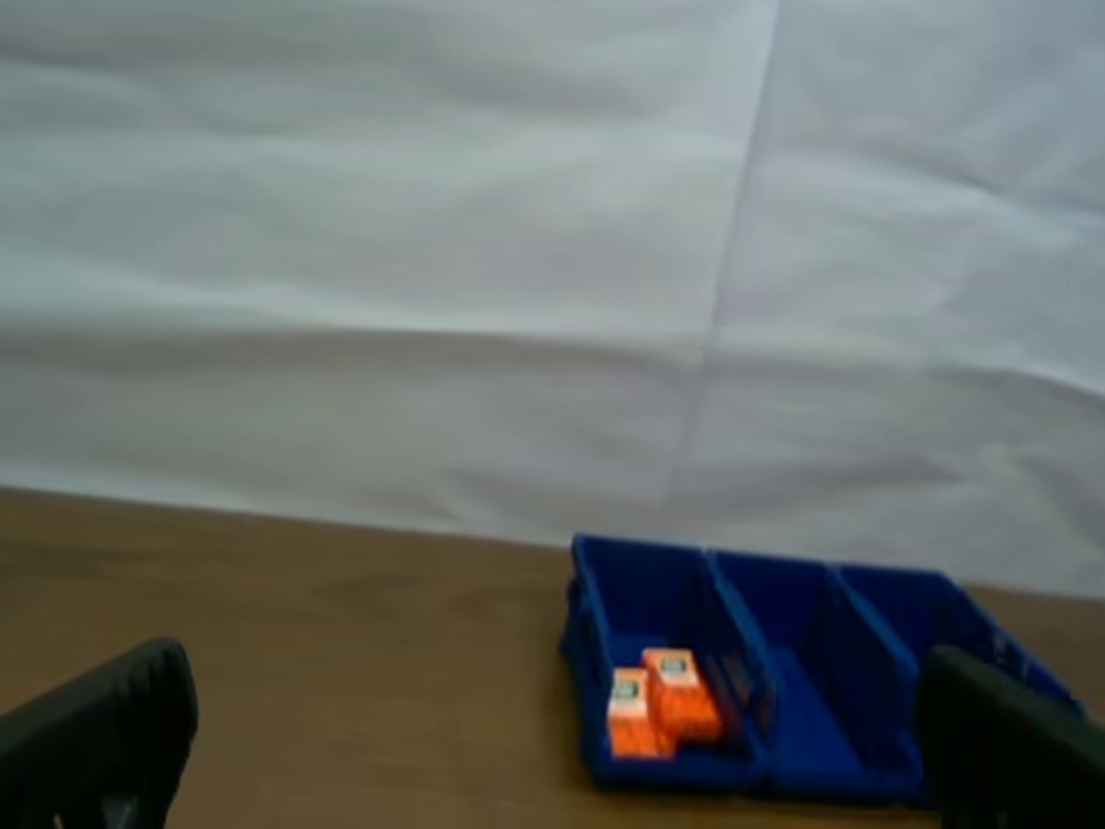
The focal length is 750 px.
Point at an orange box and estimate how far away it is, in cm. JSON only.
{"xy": [684, 705], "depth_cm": 44.6}
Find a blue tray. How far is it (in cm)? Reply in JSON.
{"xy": [809, 634], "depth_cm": 55.0}
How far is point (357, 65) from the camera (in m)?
0.534
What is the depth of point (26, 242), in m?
0.552
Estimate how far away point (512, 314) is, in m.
0.598
